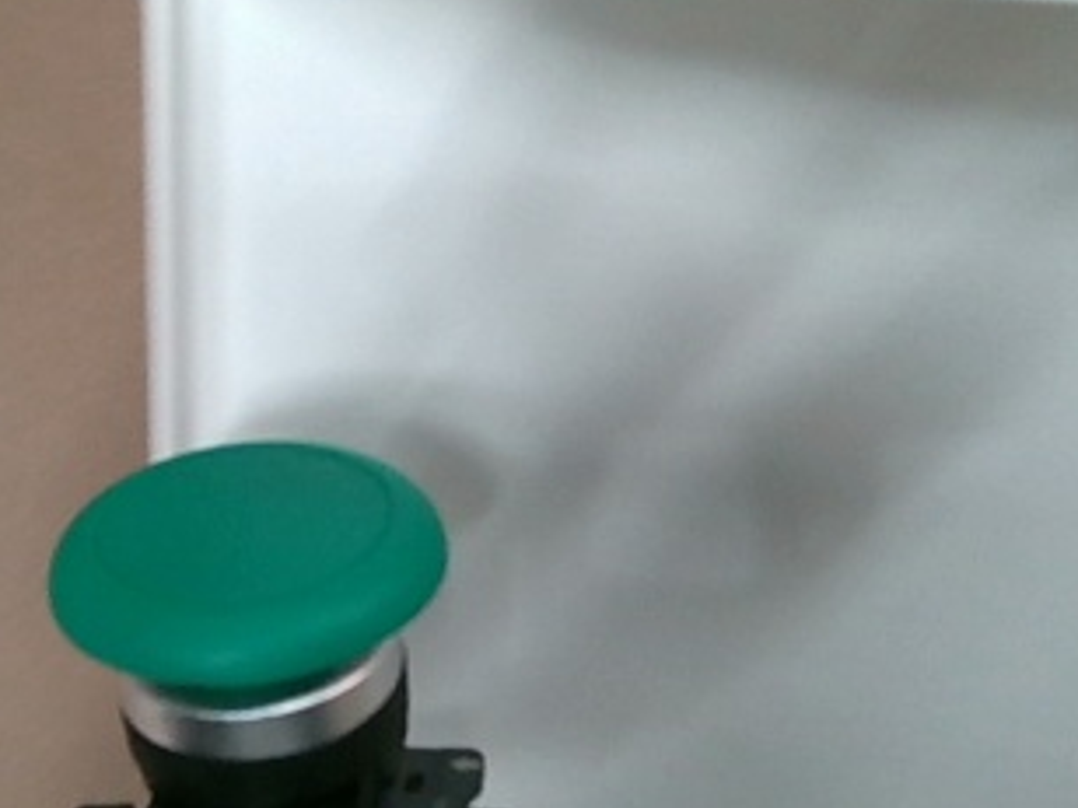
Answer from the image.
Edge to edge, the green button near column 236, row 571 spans 3.7 centimetres.
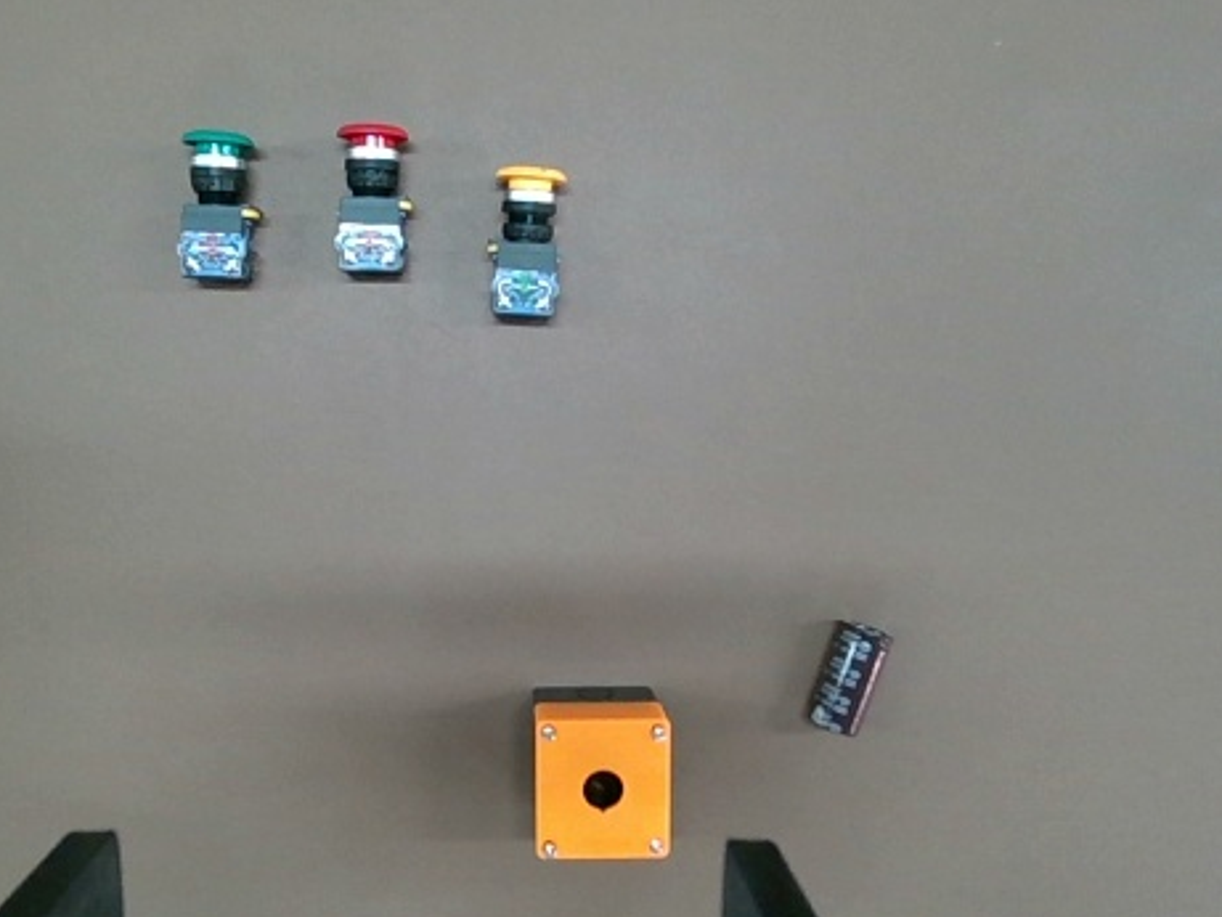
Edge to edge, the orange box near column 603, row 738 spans 7.1 centimetres.
